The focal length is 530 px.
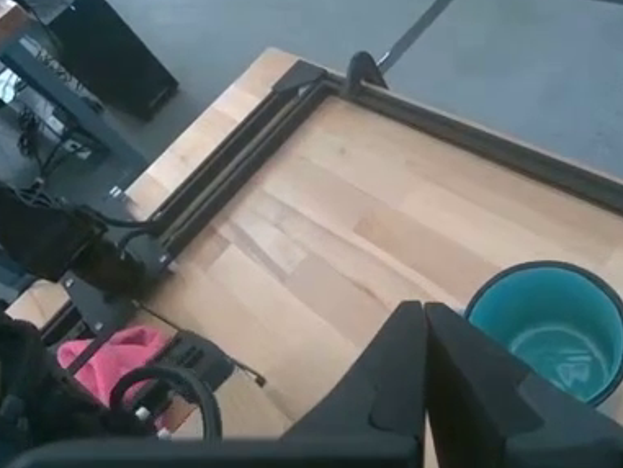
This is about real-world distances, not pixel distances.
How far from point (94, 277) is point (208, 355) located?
38.9 cm

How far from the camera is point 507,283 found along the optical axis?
0.378m

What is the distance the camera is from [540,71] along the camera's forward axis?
67.02 inches

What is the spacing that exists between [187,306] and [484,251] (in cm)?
35.3

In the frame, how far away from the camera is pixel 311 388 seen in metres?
0.510

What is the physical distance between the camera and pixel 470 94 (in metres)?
1.795

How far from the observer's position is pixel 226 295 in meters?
0.629

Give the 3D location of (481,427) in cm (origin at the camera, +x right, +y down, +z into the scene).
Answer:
(2.1, 2.4, 6.3)

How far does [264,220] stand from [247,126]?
16.0 centimetres

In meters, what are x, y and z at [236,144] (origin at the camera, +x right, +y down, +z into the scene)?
(-0.100, -0.122, 0.749)

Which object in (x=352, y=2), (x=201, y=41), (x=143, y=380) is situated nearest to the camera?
(x=143, y=380)

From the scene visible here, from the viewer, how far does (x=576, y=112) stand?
5.061 feet

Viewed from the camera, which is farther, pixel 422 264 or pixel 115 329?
pixel 115 329

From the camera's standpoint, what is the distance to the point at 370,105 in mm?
686

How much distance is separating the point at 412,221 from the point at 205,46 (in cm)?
257.2

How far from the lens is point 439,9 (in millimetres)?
2138

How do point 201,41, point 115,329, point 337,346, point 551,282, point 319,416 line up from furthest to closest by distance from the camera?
point 201,41 > point 115,329 > point 337,346 > point 551,282 > point 319,416

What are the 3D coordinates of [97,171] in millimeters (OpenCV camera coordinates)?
(-841, -250, 2236)

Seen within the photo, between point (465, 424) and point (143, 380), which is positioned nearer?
point (465, 424)

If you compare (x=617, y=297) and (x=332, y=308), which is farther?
(x=332, y=308)

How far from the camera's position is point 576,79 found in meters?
1.611

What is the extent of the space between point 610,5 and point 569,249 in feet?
5.529

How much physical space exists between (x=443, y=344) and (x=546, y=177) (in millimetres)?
475
